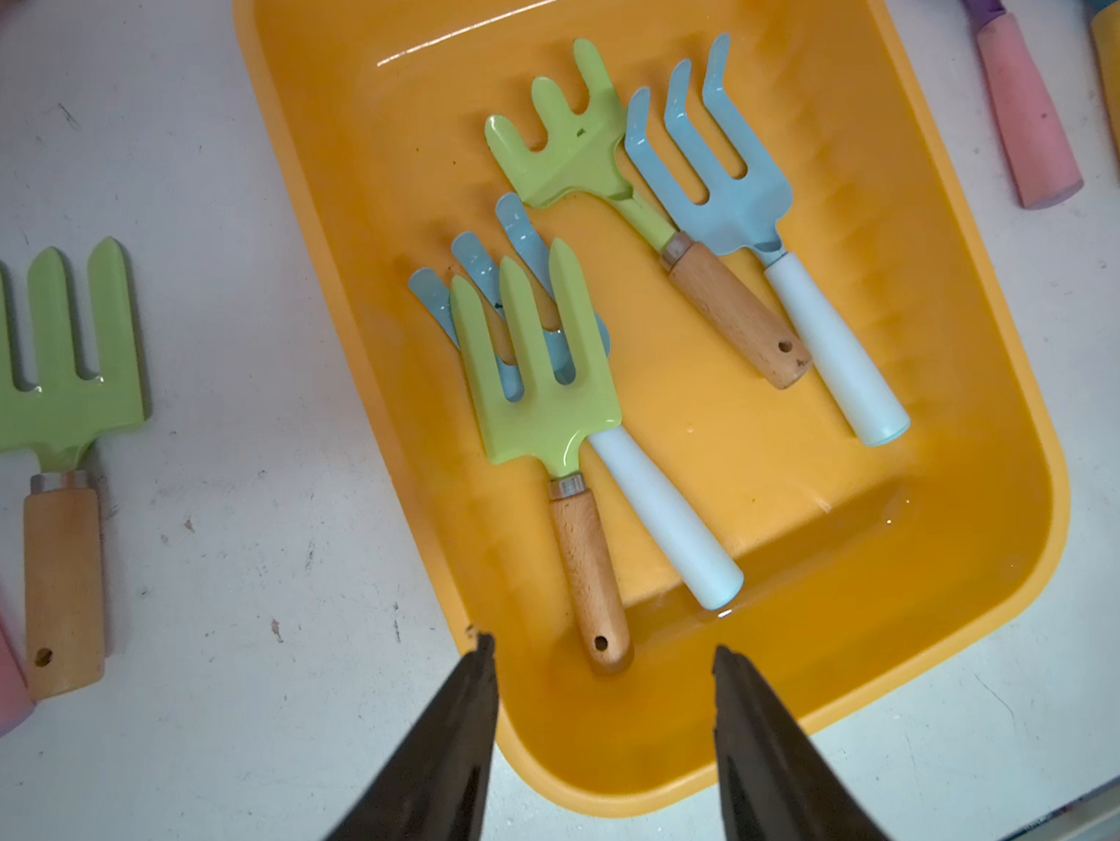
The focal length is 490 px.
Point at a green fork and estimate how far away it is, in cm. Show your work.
Pixel: (49, 418)
Edges: (40, 253), (96, 680)
Size in the image = √((96 − 40)² + (680 − 253)²) = 431 px
Actual size ≈ 18.6 cm
Depth = focal length × actual size / size in the image = 490 × 18.6 / 431 = 21.1 cm
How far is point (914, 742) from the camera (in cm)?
26.1
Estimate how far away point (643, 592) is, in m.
0.25
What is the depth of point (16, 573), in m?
0.23
